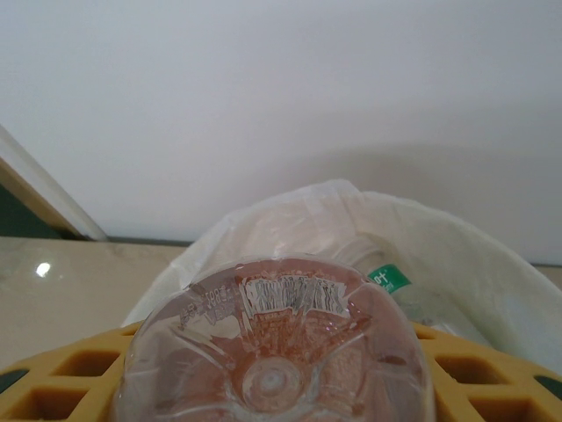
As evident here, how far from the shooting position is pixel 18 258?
68.4 cm

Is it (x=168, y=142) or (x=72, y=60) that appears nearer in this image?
(x=72, y=60)

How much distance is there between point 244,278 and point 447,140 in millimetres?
353

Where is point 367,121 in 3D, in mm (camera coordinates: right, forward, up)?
(93, 363, 91)

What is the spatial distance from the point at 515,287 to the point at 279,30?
0.880ft

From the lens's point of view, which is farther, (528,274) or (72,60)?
(72,60)

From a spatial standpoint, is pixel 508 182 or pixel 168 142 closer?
pixel 508 182

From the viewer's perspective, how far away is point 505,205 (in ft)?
1.368

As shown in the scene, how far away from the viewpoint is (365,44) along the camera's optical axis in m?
0.300

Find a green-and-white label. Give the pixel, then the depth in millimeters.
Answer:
(388, 280), 244 millimeters

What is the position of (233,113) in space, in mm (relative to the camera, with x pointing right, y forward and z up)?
(-52, 391, 107)

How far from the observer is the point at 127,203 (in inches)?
23.46

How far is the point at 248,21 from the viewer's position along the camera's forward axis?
1.002 ft

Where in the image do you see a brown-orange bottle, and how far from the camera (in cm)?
(277, 344), 6.4 cm

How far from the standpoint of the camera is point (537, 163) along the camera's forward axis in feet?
1.181

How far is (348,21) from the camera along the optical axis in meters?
0.288

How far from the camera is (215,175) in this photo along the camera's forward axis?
48.6 cm

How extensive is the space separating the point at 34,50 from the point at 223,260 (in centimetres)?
33.9

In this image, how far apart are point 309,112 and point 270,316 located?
1.075 feet
